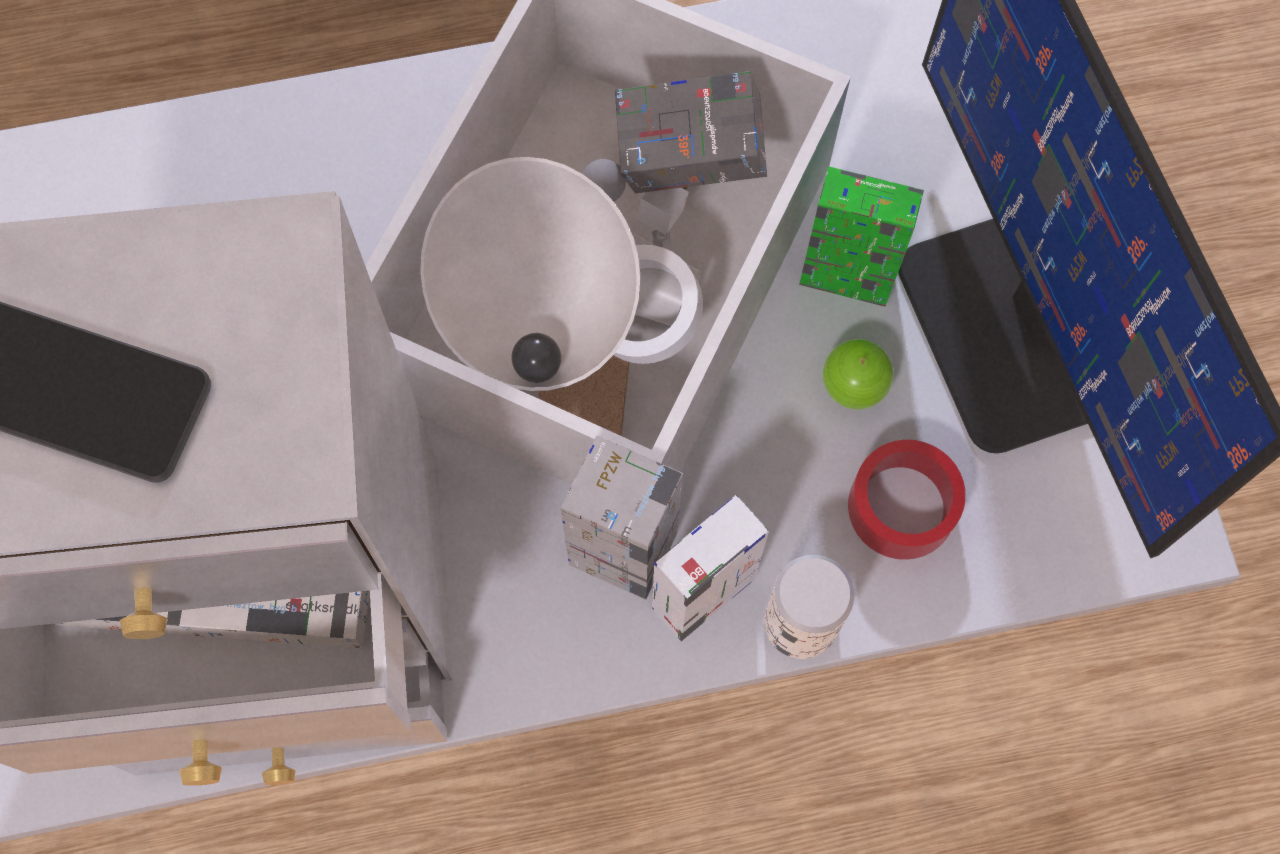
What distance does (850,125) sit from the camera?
64.83 inches

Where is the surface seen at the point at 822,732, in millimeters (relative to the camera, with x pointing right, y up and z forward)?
(240, -402, 2197)

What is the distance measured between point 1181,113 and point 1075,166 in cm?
128.9

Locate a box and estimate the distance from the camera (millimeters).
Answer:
(860, 236), 1462 millimeters

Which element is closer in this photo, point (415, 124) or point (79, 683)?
point (79, 683)

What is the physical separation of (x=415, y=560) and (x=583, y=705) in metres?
0.278

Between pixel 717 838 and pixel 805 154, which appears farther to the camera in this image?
pixel 717 838

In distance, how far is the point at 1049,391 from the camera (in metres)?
1.548

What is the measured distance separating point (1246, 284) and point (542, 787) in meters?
1.230

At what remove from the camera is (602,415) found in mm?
1508

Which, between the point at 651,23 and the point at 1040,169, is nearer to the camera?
the point at 1040,169

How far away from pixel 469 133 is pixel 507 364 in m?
0.213

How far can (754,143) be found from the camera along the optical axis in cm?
143.2

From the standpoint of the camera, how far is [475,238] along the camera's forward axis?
4.778 ft

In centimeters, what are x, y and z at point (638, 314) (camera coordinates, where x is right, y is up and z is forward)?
(-0.1, 10.4, 153.9)

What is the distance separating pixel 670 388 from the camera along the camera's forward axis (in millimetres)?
1555

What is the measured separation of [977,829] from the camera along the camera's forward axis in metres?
2.158

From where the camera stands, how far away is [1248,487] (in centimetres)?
230.7
